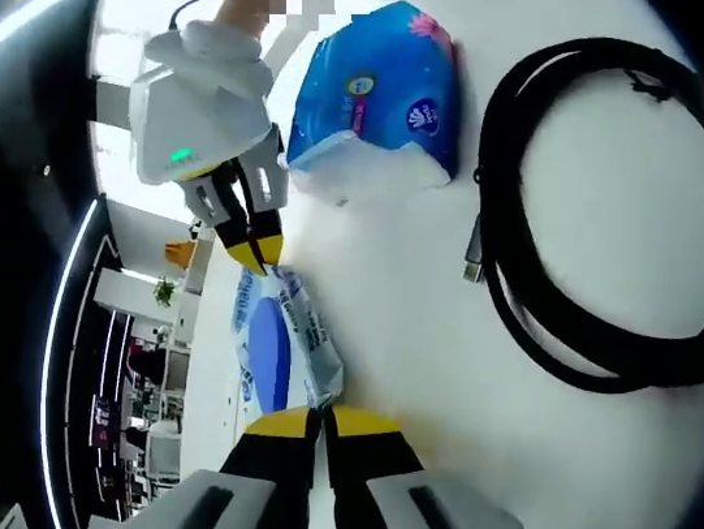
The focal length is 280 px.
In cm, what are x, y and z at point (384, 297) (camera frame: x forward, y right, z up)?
(13.8, 1.6, -1.6)

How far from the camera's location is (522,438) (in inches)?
2.48

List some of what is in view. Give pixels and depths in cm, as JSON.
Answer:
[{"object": "white bench", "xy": [436, 339], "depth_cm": 10.6}]

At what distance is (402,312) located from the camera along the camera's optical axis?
0.412ft

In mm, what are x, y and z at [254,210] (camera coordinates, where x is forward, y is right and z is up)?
(196, -72, 41)

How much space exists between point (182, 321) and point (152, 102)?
3179 mm

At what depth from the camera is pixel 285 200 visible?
200 millimetres

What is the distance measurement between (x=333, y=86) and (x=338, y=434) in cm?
15.9

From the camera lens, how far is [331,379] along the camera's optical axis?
128 mm

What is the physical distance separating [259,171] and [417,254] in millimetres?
130

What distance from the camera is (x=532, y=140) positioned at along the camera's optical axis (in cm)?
8.9

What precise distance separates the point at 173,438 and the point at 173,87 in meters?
2.77

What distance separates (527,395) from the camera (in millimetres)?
68

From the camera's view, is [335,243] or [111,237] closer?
[335,243]

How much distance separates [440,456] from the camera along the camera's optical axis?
83 mm

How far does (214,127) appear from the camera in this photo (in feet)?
0.31

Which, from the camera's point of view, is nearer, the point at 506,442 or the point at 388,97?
the point at 506,442
